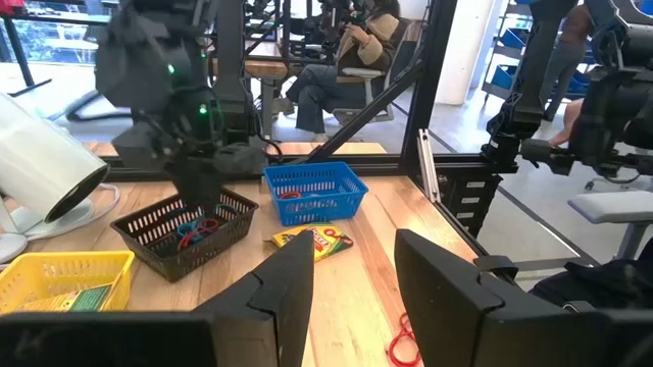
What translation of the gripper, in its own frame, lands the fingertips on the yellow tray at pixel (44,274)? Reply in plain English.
The move that takes the tool tip to the yellow tray, in its own frame, is 317 mm to the left, 154 mm down and 201 mm forward.
